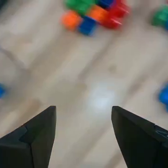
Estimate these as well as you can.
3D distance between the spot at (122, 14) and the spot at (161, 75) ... 0.17 meters
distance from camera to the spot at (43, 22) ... 0.34 meters
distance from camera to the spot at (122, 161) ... 0.35 meters
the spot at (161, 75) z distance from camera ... 0.37 meters
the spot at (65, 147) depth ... 0.34 meters
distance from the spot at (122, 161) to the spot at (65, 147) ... 0.13 meters
